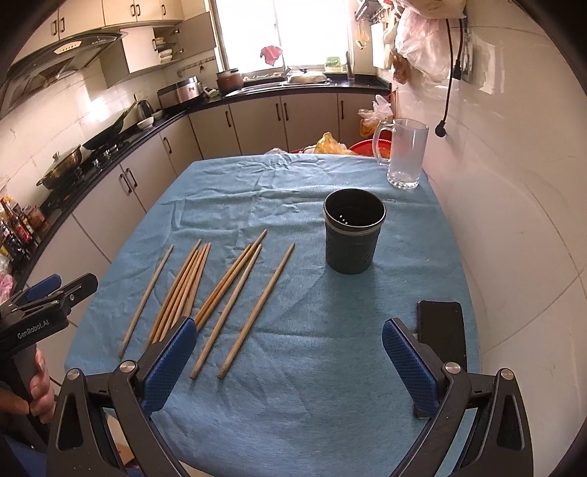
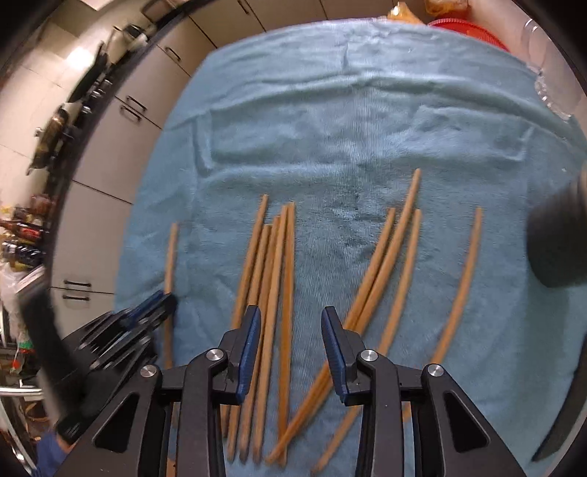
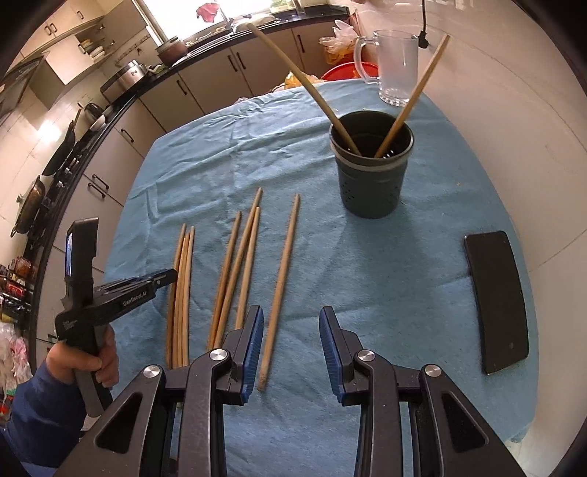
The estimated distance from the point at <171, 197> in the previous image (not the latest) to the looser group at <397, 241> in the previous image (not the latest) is 23.7 cm.
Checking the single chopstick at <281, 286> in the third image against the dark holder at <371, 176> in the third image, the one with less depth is the dark holder.
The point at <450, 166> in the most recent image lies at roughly 24.8 cm from the camera.
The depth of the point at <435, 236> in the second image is 13.6 cm.
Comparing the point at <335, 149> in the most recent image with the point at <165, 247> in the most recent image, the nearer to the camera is the point at <335, 149> in the most recent image.
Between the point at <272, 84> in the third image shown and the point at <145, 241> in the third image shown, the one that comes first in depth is the point at <145, 241> in the third image shown.
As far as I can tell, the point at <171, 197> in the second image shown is 23.2 cm from the camera.
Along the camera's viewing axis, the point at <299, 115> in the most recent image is 36.7 cm out.
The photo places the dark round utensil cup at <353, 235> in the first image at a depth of 25.8 cm.
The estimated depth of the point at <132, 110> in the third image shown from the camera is 96.2 cm.
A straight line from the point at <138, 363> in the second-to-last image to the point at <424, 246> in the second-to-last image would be 22.4 cm long.
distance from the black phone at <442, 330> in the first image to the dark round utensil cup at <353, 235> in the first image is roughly 18.0 cm
